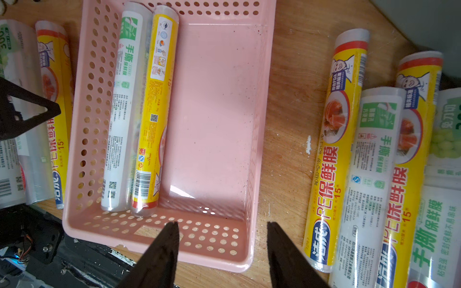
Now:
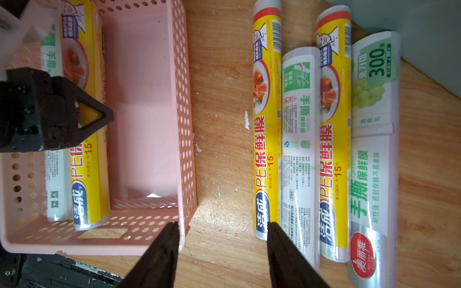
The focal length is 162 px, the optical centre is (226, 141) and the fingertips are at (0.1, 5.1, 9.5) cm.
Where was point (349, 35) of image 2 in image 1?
[439, 83]
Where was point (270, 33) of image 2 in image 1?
[357, 66]
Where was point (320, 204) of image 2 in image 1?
[382, 245]
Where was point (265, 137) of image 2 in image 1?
[335, 169]
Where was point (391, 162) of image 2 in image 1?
out of view
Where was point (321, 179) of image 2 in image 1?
[386, 221]
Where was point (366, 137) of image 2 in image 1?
[443, 188]
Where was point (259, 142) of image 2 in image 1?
[328, 172]
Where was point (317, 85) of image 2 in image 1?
[399, 127]
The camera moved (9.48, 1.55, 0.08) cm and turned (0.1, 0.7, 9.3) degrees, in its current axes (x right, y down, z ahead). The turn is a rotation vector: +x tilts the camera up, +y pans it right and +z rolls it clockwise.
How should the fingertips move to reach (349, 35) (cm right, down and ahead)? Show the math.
Match in image 1: (439, 83)
Lens distortion: small
Corrected for the turn = (439, 83) rotated by (-0.1, -0.7, -9.3) degrees = (422, 51)
Shift in x = 422 - 349 = 73 px
Pixels from centre = 422 - 226 = 196 px
Depth = (focal length * move right - pixels from centre * move ahead) / shift = (162 * 9.48 - 196 * 0.08) / 73 = (1535.76 - 15.68) / 73 = 1520.08 / 73 = 20.8 cm
Right of the camera ~ 16.0 cm
Down from the camera ~ -12.7 cm
Offset = (right, down, depth) - fingertips = (16.0, -12.7, 20.8) - (0.1, 5.1, 9.5) = (15.9, -17.8, 11.3) cm
Is that point where the fingertips would close? no
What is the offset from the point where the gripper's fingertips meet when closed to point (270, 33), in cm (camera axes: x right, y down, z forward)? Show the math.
Match in image 1: (357, 66)
Lens distortion: small
Corrected for the turn = (357, 66) rotated by (-0.1, -0.7, -9.3) degrees = (340, 47)
Shift in x = 340 - 270 = 70 px
Pixels from centre = 340 - 226 = 114 px
Depth = (focal length * move right - pixels from centre * move ahead) / shift = (162 * 9.48 - 114 * 0.08) / 70 = (1535.76 - 9.12) / 70 = 1526.64 / 70 = 21.8 cm
Right of the camera ~ 6.1 cm
Down from the camera ~ -13.5 cm
Offset = (right, down, depth) - fingertips = (6.1, -13.5, 21.8) - (0.1, 5.1, 9.5) = (6.0, -18.6, 12.3) cm
Is that point where the fingertips would close? no
